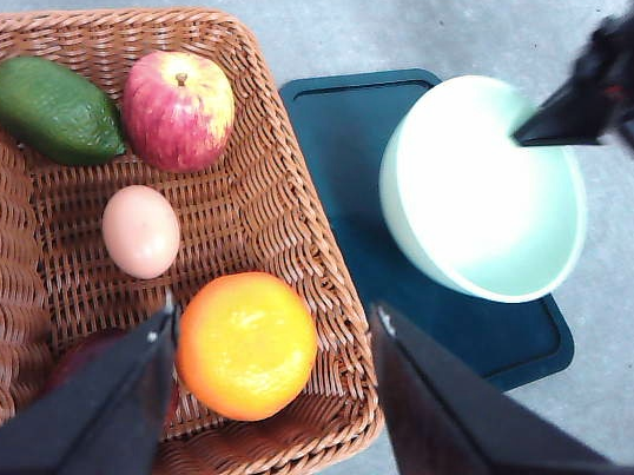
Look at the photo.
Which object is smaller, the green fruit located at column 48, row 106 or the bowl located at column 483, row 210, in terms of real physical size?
green fruit
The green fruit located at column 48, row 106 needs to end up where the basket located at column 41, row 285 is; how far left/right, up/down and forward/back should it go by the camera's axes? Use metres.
0.00 left / 0.10 down / 0.00 forward
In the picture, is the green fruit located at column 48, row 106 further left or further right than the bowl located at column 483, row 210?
left
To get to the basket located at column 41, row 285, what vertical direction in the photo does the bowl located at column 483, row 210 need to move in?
down
